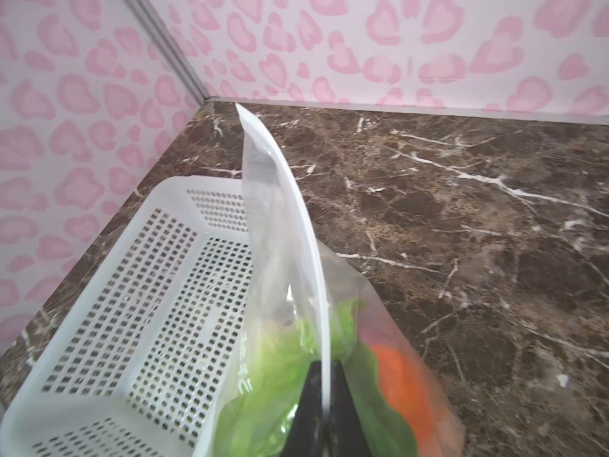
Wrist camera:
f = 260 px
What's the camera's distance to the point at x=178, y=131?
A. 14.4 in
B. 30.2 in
B.
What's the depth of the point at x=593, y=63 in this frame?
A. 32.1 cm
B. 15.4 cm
A.
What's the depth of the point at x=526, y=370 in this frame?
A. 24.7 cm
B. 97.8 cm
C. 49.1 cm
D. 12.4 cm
A.
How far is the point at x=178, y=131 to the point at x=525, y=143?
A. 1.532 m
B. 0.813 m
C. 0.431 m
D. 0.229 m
B.
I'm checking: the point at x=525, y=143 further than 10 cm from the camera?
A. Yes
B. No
A.
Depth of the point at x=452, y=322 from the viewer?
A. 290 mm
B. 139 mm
A.
